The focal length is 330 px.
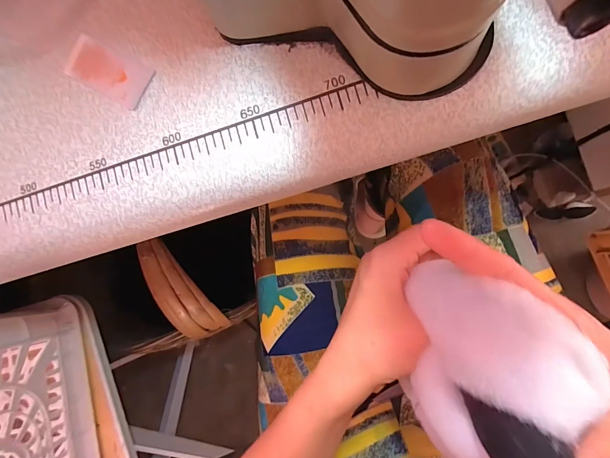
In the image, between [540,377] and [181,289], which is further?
[181,289]

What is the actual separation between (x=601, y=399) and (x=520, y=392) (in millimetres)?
35

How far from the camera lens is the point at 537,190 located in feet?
2.731

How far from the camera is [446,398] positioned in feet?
0.522

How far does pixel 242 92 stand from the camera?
195mm

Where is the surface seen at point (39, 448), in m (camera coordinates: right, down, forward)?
(-0.295, 0.243, 0.370)

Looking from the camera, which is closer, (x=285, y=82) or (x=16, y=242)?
(x=285, y=82)

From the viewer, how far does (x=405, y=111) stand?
0.182 m

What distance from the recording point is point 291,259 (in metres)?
0.349

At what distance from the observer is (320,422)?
19.9cm

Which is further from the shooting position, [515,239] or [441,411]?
[515,239]

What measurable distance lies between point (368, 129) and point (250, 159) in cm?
6.9

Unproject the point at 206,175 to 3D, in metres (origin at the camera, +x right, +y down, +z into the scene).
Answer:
(-0.058, -0.032, 0.198)

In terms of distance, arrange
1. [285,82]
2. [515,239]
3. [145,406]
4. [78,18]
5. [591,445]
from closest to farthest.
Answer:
[591,445]
[285,82]
[78,18]
[515,239]
[145,406]

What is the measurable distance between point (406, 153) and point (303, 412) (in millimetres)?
171

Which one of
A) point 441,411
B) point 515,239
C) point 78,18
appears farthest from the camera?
point 515,239

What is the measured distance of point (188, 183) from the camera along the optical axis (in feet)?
0.655

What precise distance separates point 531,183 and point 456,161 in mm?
645

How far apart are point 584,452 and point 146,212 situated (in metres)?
0.239

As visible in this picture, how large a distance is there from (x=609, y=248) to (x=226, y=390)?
93.4 centimetres

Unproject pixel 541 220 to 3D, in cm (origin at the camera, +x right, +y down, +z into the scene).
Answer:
(59.6, -2.2, 84.2)

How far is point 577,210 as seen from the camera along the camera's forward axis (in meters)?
0.811

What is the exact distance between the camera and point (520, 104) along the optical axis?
18.3cm
